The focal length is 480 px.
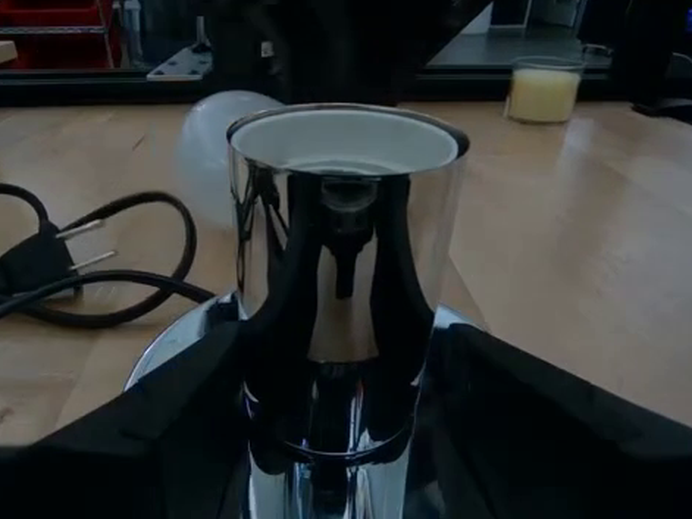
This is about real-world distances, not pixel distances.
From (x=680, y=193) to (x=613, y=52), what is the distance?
23.6 centimetres

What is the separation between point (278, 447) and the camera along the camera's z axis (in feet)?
0.314

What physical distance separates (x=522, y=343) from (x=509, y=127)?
24.1cm

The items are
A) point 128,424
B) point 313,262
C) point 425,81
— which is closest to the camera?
point 128,424

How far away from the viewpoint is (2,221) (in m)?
0.205

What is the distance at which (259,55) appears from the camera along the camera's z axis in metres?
0.399

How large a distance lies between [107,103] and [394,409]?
0.399m

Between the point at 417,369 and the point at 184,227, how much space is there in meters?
0.142

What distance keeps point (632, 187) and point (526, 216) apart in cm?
7.5

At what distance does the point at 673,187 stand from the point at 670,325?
13.1 centimetres

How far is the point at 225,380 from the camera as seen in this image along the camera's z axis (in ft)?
0.273

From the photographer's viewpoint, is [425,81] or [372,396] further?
[425,81]

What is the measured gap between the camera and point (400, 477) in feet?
0.327

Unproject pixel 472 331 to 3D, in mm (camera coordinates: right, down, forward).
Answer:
(26, 15, 102)

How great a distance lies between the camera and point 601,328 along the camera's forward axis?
0.525 feet

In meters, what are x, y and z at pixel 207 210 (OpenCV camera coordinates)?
(-0.065, -0.023, 0.218)

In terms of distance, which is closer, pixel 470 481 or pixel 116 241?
pixel 470 481

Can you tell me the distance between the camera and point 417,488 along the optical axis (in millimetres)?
100

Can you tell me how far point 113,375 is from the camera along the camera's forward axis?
0.132 metres

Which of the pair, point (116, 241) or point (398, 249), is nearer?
point (398, 249)

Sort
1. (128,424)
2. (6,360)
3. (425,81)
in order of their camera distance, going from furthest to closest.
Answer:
(425,81), (6,360), (128,424)

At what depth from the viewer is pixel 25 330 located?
0.477 ft

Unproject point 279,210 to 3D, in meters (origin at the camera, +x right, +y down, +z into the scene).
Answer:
(-0.011, -0.008, 0.078)
